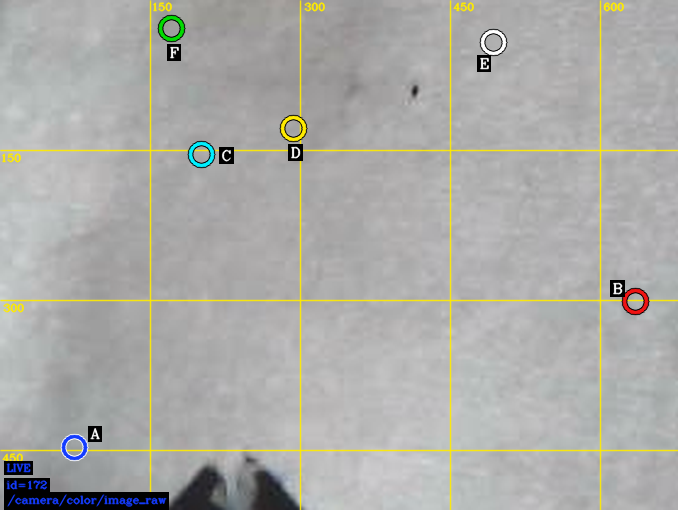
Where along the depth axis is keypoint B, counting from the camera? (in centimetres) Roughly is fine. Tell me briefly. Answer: Around 32 centimeters.
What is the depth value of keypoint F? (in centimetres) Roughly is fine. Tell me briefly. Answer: Approximately 44 centimeters.
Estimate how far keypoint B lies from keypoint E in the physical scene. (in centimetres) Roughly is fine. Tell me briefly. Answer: I get 10 centimeters.
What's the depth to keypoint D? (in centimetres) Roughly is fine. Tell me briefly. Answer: Looks like 39 centimeters.
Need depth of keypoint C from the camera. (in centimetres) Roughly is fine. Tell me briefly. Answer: The depth is 41 centimeters.
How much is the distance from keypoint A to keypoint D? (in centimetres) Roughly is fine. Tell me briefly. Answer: Estimated: 14 centimeters.
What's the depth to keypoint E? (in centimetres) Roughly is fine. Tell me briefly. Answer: That's 37 centimeters.
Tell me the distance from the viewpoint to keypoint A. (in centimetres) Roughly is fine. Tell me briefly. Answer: 41 centimeters or so.
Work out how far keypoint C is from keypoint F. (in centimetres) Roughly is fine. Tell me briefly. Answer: 6 centimeters or so.
